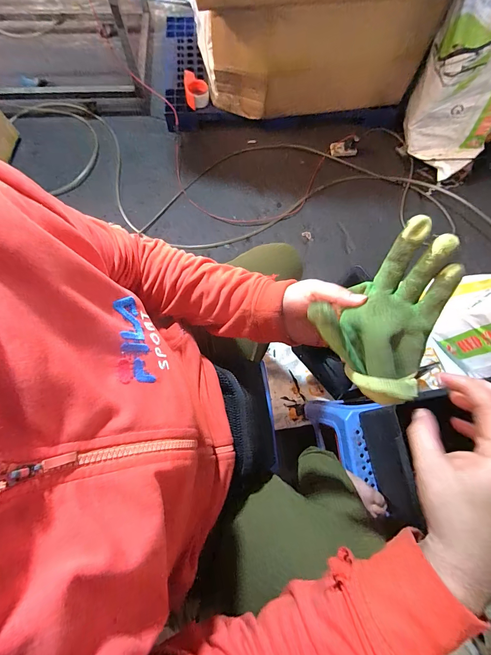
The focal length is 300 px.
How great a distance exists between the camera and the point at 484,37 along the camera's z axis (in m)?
0.964

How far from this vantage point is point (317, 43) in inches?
40.24

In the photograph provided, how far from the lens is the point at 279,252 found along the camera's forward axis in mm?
582

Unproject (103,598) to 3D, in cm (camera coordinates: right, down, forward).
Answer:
(-8.0, 15.3, 16.8)

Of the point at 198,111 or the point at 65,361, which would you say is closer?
the point at 65,361

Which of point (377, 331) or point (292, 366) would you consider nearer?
point (377, 331)

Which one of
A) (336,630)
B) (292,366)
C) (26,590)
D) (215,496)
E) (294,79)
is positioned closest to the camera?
(26,590)

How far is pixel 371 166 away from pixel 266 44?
61.5cm

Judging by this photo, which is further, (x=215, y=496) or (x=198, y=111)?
(x=198, y=111)

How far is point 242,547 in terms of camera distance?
35.3 cm

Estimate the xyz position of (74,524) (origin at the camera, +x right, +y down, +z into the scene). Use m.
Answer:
(-0.099, 0.113, 0.171)

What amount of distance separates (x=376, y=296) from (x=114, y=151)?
153.9 centimetres

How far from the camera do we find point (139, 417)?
22.2cm

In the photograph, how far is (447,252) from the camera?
263mm

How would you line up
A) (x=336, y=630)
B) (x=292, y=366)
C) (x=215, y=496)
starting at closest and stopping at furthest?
(x=336, y=630) → (x=215, y=496) → (x=292, y=366)

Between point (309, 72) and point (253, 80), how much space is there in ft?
0.705

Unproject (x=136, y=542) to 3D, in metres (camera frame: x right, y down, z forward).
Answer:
(-0.066, 0.130, 0.180)

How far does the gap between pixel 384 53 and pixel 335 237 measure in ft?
2.167

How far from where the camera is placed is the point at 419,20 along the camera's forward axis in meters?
1.004

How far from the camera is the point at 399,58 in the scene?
44.00 inches

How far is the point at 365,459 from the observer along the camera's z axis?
0.697 metres

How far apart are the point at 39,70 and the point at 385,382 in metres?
1.938

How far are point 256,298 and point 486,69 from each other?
4.586 feet
